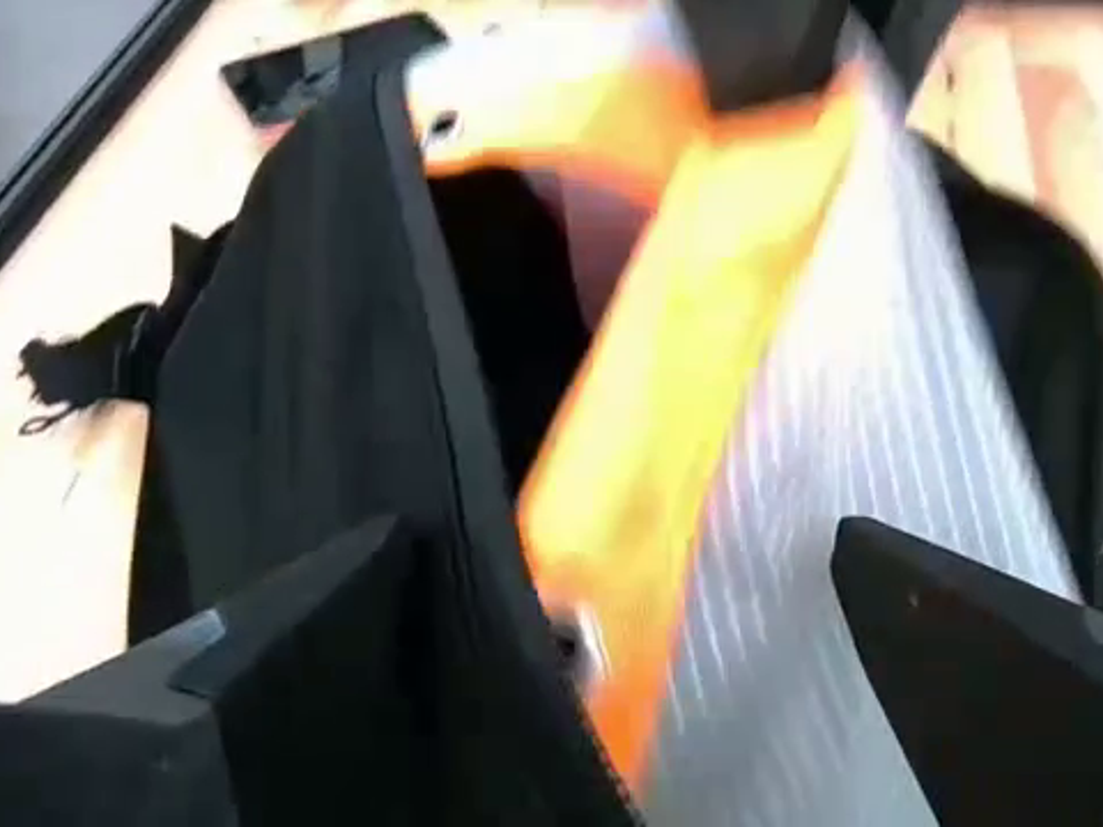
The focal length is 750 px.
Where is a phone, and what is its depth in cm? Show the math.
Location: (283, 81)
Edges: (237, 98), (339, 71)
Size in pixels = sqrt((339 - 237)^2 + (98 - 71)^2) = 106 px
True size: about 6.8 cm
Distance = focal length * true size / size in pixels = 750 * 6.8 / 106 = 48.1 cm
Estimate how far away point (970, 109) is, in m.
0.449
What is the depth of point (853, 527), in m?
0.104
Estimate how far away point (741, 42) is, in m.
0.128
